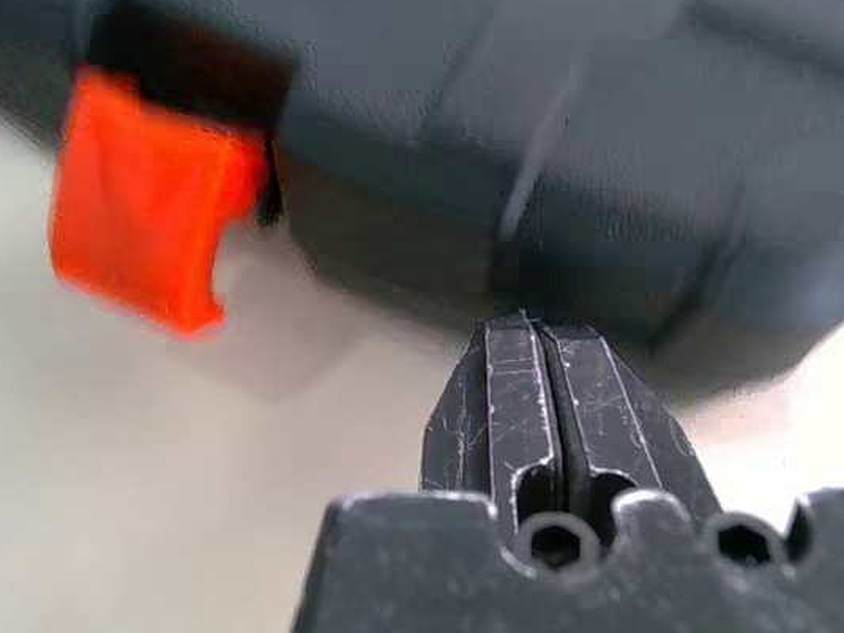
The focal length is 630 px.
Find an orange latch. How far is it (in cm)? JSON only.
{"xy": [155, 179], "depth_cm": 9.7}
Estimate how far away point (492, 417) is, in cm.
6.8
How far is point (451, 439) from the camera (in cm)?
6.9
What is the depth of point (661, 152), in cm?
9.1
